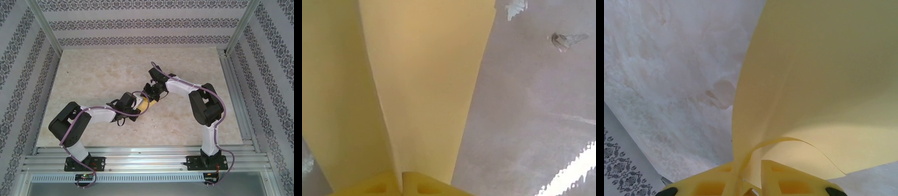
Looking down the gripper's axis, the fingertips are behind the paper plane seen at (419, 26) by 30 millimeters.
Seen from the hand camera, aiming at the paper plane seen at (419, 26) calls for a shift up.
